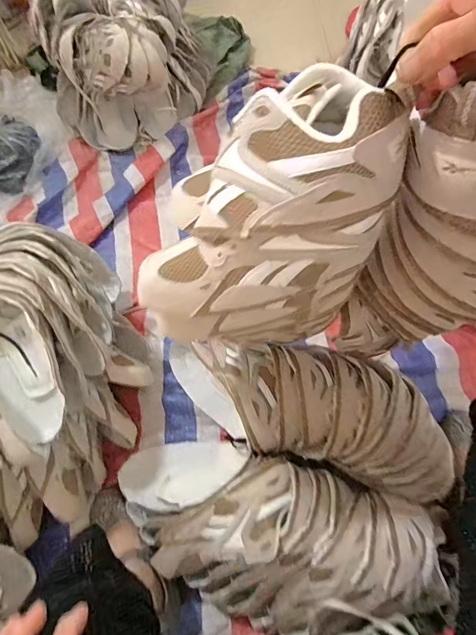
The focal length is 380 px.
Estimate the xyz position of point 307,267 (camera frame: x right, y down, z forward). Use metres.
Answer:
(0.062, -0.045, 0.336)

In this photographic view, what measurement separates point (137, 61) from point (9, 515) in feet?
3.167

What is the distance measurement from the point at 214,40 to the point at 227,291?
4.191 ft

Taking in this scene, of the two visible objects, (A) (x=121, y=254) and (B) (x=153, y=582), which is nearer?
(B) (x=153, y=582)

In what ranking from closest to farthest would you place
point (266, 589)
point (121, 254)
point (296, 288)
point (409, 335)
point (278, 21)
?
point (296, 288)
point (409, 335)
point (266, 589)
point (121, 254)
point (278, 21)

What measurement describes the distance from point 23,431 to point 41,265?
26.6 cm

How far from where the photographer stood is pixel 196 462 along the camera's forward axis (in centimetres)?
71.2

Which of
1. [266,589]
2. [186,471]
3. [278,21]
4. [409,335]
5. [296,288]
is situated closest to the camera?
[296,288]

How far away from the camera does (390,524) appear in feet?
1.736

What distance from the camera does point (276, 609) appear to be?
1.840 ft

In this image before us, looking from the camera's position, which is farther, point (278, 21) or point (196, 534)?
point (278, 21)

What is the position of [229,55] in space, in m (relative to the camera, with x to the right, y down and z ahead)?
(-0.025, -0.823, 1.161)

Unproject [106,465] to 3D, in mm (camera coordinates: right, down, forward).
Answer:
(-236, 263, 701)

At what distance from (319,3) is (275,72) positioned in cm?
51.4

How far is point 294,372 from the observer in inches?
24.16

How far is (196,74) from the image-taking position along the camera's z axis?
1096mm

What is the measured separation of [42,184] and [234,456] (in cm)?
88.5

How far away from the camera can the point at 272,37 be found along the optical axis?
135.3 centimetres

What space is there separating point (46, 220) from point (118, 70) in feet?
1.360

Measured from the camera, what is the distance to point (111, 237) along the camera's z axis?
96.5 cm

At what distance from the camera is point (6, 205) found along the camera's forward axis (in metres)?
0.985

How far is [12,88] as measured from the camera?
1173 mm
